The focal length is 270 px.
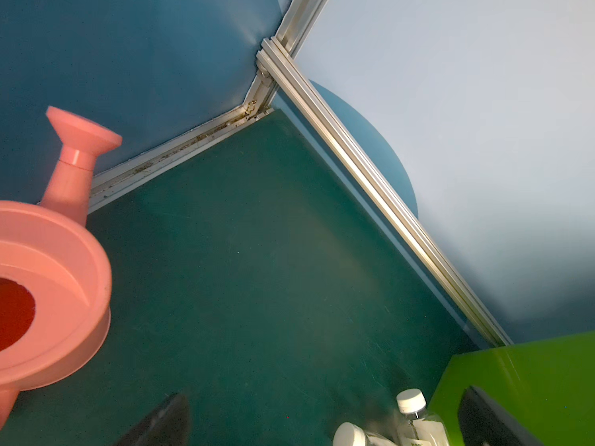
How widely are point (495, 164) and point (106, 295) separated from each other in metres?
0.473

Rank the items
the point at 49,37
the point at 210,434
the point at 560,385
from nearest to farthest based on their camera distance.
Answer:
the point at 49,37, the point at 210,434, the point at 560,385

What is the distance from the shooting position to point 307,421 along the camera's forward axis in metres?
0.314

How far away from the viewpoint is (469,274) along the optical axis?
0.492 metres

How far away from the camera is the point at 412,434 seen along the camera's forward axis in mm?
349

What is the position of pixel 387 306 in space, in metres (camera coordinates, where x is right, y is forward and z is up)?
(0.167, 0.466, -0.146)

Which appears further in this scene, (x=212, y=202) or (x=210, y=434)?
(x=212, y=202)

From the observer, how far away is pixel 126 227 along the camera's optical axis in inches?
12.04

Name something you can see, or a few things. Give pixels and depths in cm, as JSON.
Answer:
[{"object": "pink watering can", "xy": [20, 291], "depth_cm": 15.8}]

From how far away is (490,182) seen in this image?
393 millimetres

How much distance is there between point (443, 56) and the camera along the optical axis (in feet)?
1.133

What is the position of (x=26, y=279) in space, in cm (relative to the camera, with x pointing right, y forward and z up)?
(-14.9, 16.0, -3.0)

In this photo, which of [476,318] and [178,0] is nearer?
[178,0]

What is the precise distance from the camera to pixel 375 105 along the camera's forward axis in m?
0.428

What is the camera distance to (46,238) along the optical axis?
0.171 meters

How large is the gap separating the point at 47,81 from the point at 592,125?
543 millimetres

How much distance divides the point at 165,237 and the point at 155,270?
38 mm

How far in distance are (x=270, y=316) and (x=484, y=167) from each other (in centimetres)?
37.3
